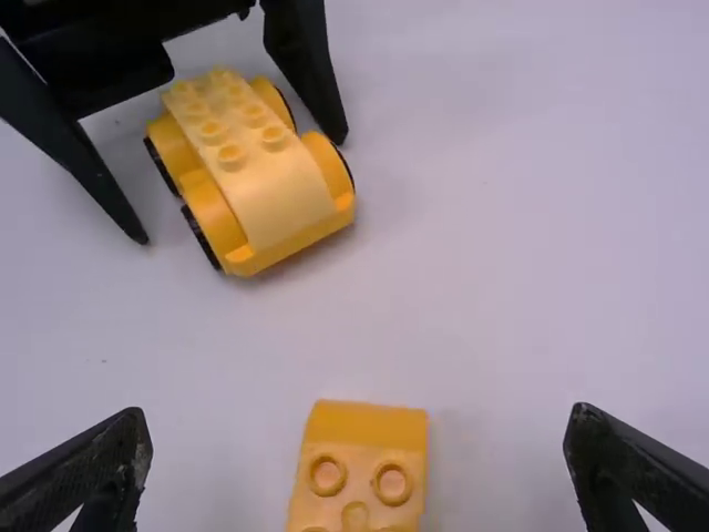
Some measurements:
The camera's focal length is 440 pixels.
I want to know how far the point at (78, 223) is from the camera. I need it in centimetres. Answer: Approximately 19.0 cm
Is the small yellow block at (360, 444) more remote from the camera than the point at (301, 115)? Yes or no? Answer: No
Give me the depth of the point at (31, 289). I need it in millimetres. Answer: Approximately 171 mm
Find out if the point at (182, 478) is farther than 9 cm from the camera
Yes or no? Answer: Yes
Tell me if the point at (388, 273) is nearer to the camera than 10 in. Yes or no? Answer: Yes
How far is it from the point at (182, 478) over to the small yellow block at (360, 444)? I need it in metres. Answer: Approximately 0.059 m
